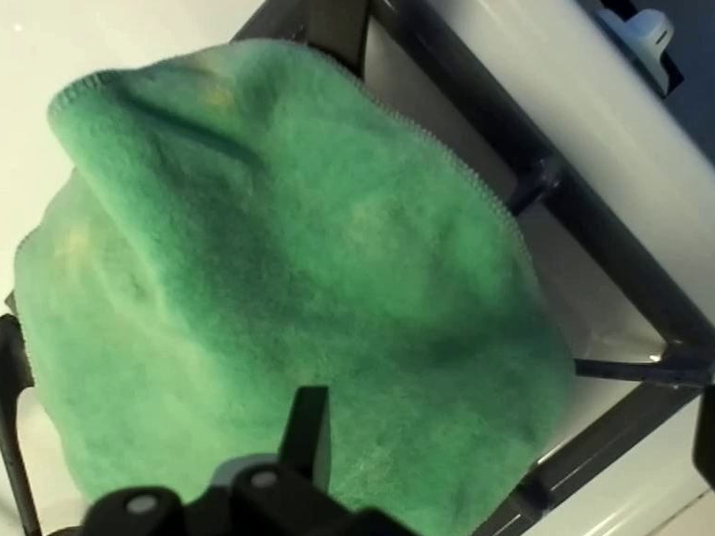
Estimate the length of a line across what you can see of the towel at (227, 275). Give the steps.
Real size ~ 18.4 cm
Opposite edges: (20, 246), (550, 320)
Size in the image = sqrt((550 - 20)**2 + (320 - 246)**2) = 535 px
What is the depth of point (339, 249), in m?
0.203
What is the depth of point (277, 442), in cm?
20.1
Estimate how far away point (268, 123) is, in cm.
20.5
